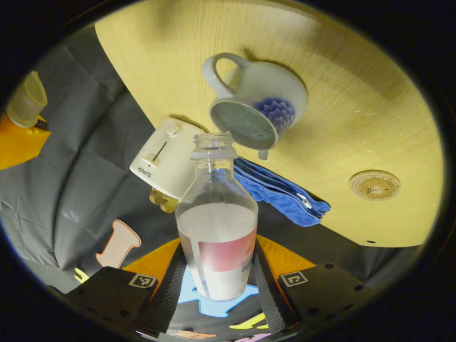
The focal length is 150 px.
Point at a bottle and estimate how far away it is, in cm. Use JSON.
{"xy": [215, 213], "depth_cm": 8.9}
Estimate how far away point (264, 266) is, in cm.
8.2
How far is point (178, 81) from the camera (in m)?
0.198
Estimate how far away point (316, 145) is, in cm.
18.5
